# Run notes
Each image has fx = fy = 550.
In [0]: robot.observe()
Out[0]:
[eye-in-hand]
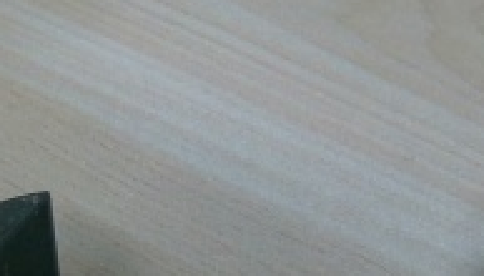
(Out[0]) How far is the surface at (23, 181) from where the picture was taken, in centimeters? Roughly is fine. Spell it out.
Eleven centimetres
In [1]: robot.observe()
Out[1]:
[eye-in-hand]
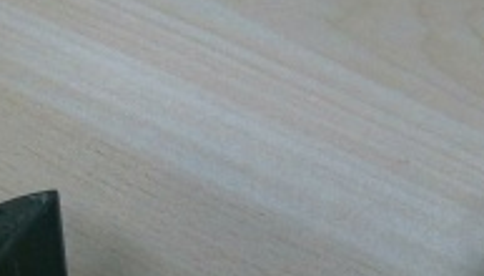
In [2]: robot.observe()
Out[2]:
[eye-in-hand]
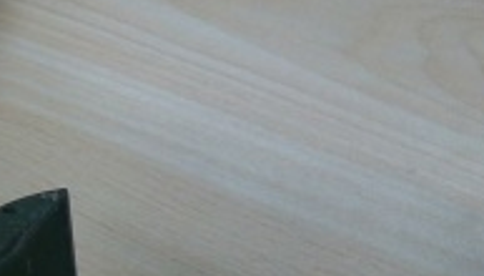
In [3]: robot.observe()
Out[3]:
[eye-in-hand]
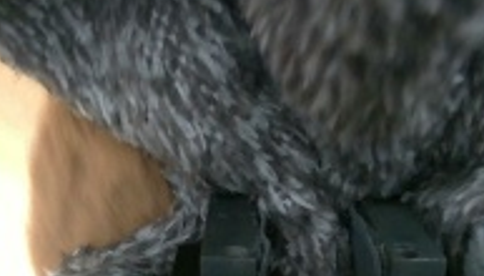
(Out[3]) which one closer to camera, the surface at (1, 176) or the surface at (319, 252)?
The surface at (319, 252)
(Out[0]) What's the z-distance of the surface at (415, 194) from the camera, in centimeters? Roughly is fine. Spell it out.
Eleven centimetres
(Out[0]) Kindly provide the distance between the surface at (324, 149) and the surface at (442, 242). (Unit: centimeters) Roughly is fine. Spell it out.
Three centimetres
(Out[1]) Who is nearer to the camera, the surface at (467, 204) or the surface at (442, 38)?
The surface at (467, 204)
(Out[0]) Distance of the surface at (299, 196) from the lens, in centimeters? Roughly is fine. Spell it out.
Eleven centimetres
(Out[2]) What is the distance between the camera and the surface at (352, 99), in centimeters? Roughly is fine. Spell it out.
Fifteen centimetres
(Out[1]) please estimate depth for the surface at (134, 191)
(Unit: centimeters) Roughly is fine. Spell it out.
Eleven centimetres
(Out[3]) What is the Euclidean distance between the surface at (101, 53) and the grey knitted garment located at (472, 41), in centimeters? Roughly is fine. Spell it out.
Six centimetres
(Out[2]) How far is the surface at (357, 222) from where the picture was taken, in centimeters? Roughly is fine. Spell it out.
Thirteen centimetres
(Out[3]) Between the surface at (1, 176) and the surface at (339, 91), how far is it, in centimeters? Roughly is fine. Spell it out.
Eleven centimetres
